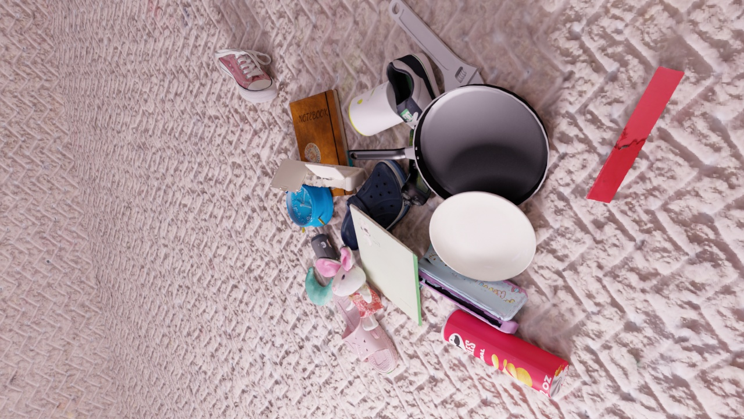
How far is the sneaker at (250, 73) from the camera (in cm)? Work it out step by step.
Edge pixels: (216, 59), (271, 59)
Actual span across the view ≈ 13.3 cm
Apparent span = 271 - 216 = 55 px
Focal length ≈ 530 px
Distance from the camera = focal length · actual span / apparent span = 530 · 13.3 / 55 = 128.2 cm
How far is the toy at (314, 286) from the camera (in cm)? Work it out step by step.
Edge pixels: (313, 267), (313, 303)
Actual span across the view ≈ 9.1 cm
Apparent span = 303 - 267 = 36 px
Distance from the camera = focal length · actual span / apparent span = 530 · 9.1 / 36 = 134.0 cm
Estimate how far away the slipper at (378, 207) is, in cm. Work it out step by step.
Edge pixels: (404, 170), (344, 244)
Actual span across the view ≈ 19.7 cm
Apparent span = √((404 - 344)² + (244 - 170)²) = 95 px
Distance from the camera = focal length · actual span / apparent span = 530 · 19.7 / 95 = 109.9 cm
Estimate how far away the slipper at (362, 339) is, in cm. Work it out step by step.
Edge pixels: (332, 299), (396, 367)
Actual span across the view ≈ 21.8 cm
Apparent span = √((396 - 332)² + (367 - 299)²) = 93 px
Distance from the camera = focal length · actual span / apparent span = 530 · 21.8 / 93 = 124.2 cm
